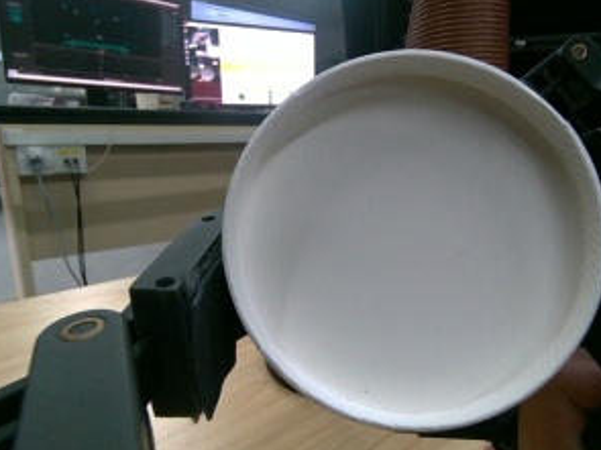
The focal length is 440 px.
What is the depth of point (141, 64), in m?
1.747
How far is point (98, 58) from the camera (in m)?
1.631
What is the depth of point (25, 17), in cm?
144.2
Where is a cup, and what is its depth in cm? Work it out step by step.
Location: (414, 237)
Edges: (281, 375), (551, 105)
Span in pixels = √((551 - 281)² + (375 - 105)²) = 382 px
Real span ≈ 7.1 cm
Distance = focal length × real span / span in pixels = 440 × 7.1 / 382 = 8.2 cm
